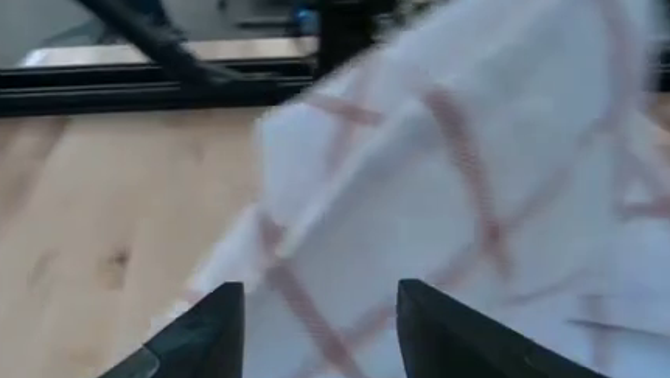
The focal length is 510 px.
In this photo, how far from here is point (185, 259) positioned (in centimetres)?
30.9

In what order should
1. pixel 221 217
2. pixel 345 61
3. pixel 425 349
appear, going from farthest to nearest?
pixel 345 61
pixel 221 217
pixel 425 349

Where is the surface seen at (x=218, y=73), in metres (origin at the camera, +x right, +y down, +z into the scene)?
(-0.114, -0.112, 0.490)

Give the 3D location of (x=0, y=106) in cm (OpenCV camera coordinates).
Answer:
(-32.5, -8.1, 46.1)

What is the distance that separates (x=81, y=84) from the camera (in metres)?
0.50

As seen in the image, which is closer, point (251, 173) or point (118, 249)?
point (118, 249)

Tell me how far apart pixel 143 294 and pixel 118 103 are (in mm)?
266

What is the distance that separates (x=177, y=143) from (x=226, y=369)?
372 millimetres

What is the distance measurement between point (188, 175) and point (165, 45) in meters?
0.15

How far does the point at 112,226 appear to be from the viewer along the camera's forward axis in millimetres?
330

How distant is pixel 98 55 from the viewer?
0.59 metres

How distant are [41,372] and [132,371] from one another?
22.0cm

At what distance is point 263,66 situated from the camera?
1.706 ft

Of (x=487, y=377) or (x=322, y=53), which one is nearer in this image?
(x=487, y=377)

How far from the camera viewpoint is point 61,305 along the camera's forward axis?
0.884 ft

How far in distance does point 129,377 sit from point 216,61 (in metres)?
0.49

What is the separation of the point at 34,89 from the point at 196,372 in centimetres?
51.6

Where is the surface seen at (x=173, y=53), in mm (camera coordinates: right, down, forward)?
(-154, -128, 473)

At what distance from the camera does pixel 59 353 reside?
0.796 ft

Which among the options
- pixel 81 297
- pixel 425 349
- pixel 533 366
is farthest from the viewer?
pixel 81 297

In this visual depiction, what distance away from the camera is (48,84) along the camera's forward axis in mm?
498

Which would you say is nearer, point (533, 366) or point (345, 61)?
point (533, 366)

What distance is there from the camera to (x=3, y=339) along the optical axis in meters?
0.25
